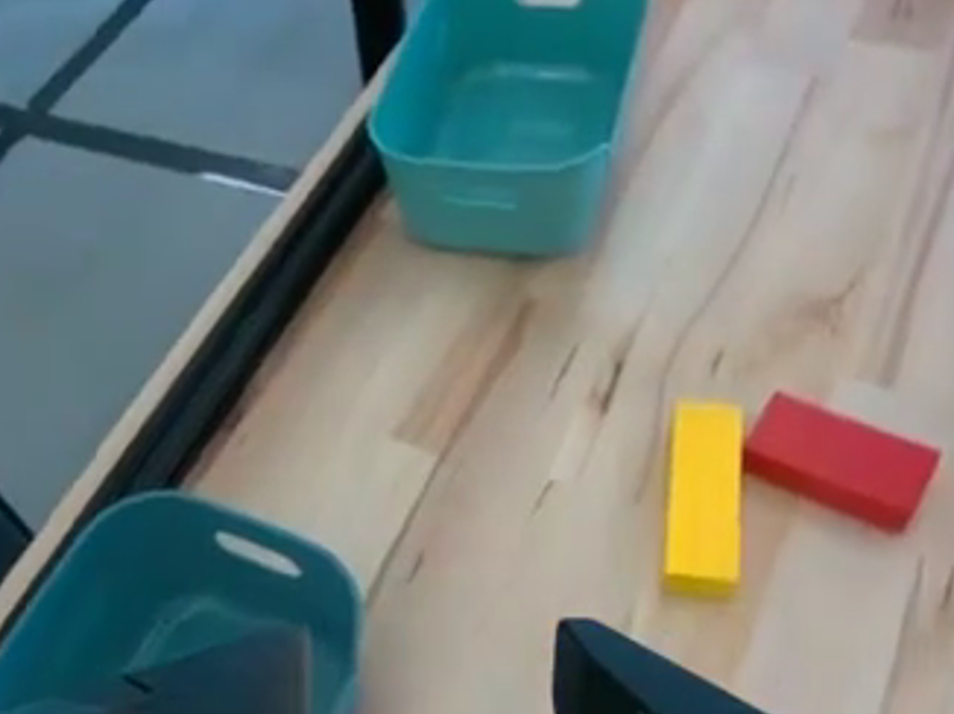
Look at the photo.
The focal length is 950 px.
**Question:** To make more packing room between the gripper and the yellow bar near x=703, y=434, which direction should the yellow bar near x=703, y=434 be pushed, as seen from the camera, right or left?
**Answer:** right

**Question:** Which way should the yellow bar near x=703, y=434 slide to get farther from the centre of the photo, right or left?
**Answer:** right

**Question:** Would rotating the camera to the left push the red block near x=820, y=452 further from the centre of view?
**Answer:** yes

